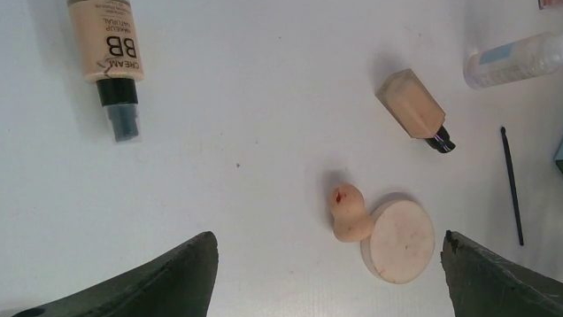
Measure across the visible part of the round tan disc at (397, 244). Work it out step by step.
Physical size: about 8.7 cm
Edge pixels: (384, 280), (414, 202)
Apparent size = sqrt((414 - 384)^2 + (280 - 202)^2) = 84 px
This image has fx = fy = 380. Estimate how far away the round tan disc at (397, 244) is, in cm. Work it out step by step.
Depth = focal length * physical size / apparent size = 380 * 8.7 / 84 = 39.4 cm
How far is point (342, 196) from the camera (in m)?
0.342
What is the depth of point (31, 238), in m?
0.253
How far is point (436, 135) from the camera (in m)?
0.396
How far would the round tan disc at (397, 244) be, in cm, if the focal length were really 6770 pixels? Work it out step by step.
Depth = focal length * physical size / apparent size = 6770 * 8.7 / 84 = 701.2 cm
